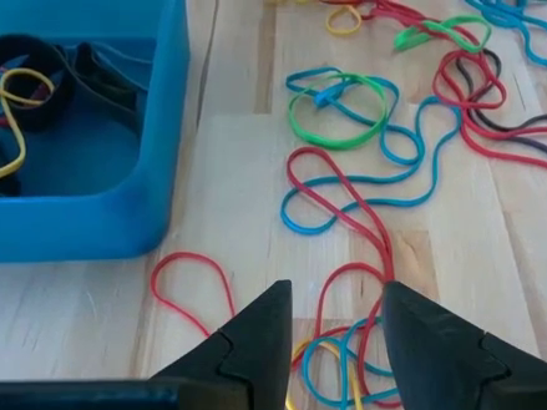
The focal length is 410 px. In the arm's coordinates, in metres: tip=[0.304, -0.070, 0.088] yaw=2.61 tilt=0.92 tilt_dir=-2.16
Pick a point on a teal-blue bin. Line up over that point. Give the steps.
Teal-blue bin: at (90, 211)
Spot straight below the gripper: (311, 371)
Gap right in the image ≈ -0.086 m
Gap up in the image ≈ 0.041 m
Image right, in the arm's axes = (cos(yaw), sin(yaw)) = (cos(2.61), sin(2.61)) = (-0.862, 0.507)
Image up, in the arm's axes = (-sin(yaw), cos(yaw)) = (-0.507, -0.862)
Move = gap right · image right + gap up · image up = -0.086 · (-0.862, 0.507) + 0.041 · (-0.507, -0.862) = (0.053, -0.079) m
New position = tip + move = (0.304, -0.070) + (0.053, -0.079) = (0.357, -0.149) m
Length of the move = √(0.053² + (-0.079)²) = 0.095 m
Already lined up (within 0.02 m)? 0.095 ≥ 0.02, so no
